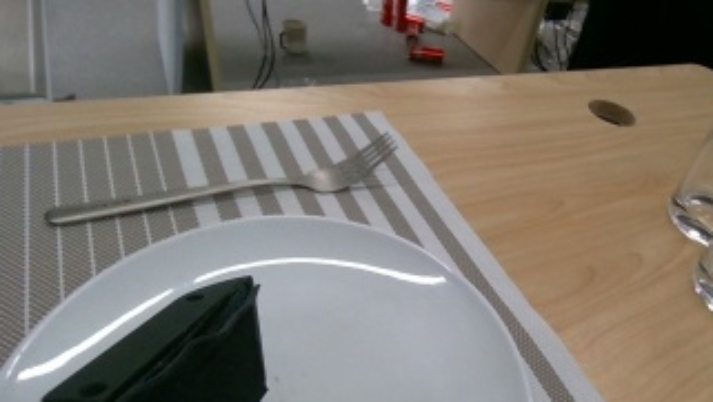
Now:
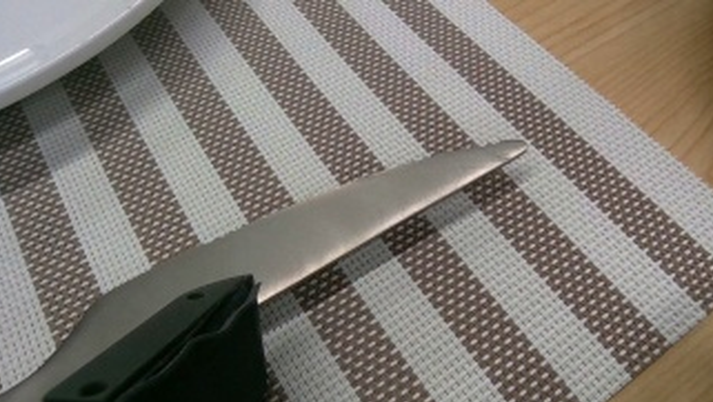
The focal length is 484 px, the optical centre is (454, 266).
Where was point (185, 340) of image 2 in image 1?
on the gripper
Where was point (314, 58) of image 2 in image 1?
out of view
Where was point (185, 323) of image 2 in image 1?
on the gripper
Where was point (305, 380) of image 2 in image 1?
out of view
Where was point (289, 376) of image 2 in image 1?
out of view
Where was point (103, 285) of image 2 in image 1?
out of view
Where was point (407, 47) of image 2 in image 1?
out of view
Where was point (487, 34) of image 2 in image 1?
out of view
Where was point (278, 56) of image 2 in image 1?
out of view
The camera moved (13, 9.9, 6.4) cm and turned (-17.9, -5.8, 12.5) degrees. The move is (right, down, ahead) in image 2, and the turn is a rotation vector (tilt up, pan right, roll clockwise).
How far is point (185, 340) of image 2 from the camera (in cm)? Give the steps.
In image 1: it moves with the camera, so can't triangulate
Estimated depth ≈ 6.5 cm
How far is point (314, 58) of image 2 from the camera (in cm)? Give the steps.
In image 1: out of view, so can't triangulate
Estimated depth ≈ 13.7 cm
